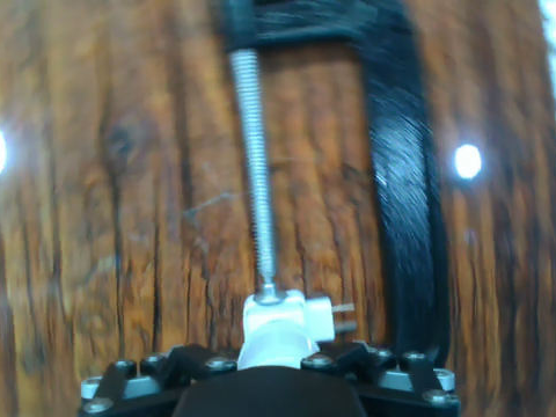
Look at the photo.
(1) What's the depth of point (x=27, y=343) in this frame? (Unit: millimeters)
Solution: About 392 mm.
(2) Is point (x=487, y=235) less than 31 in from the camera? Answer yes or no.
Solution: Yes.
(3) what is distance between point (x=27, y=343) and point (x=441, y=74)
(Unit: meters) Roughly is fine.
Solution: About 0.36 m.
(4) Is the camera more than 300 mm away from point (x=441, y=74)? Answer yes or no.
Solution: Yes.
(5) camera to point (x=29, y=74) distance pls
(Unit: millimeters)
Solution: About 376 mm.
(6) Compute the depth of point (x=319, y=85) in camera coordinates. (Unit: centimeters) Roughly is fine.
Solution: About 38 cm.
